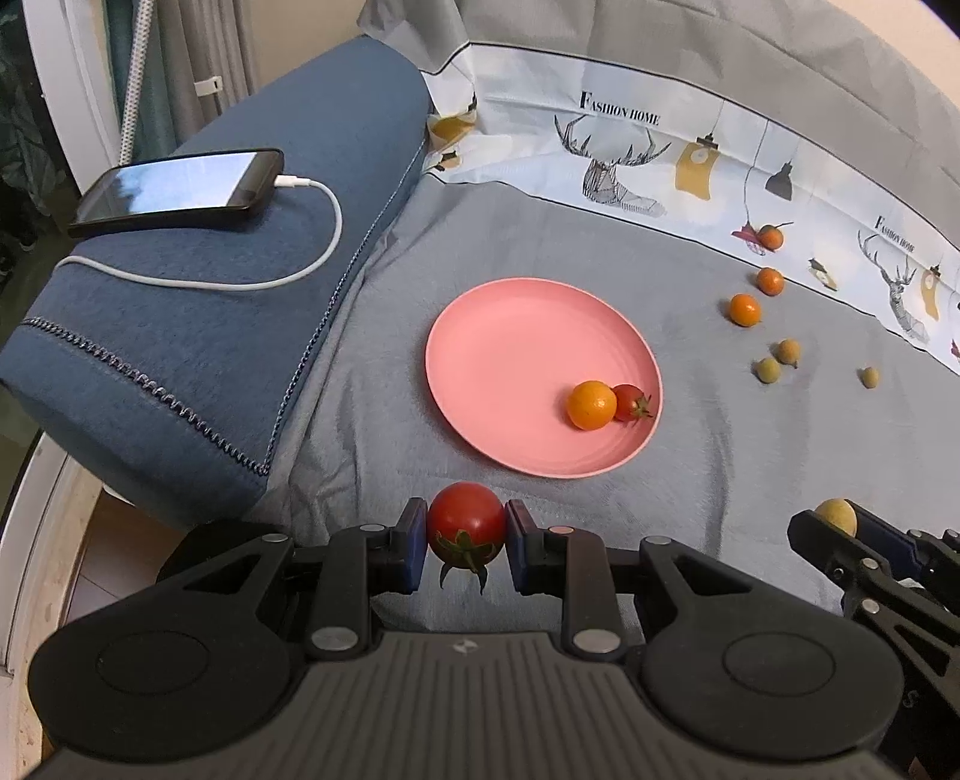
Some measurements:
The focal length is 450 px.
- Which one is physically more compact, the pink plate at [508, 350] or the orange tomato at [591, 404]? Answer in JSON.
- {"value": "orange tomato"}
- Is the small red tomato at [465, 518] at a smaller or larger distance from the camera than the grey cover at [738, 456]? Say closer or farther. Answer in JSON.
- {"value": "closer"}
- Which way, up or down in the image, would the small red tomato at [465, 518] have to slide to end up at the pink plate at [508, 350]? Answer in JSON.
- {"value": "up"}
- For a robot that picked up the small red tomato at [465, 518], which way would it carry it to reach the grey cover at [738, 456], left or right in the frame? Answer in JSON.
- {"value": "right"}
- Keeping the grey cover at [738, 456] where it is, which way must the orange tomato at [591, 404] be moved to reach it, right or left? Answer in JSON.
- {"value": "right"}
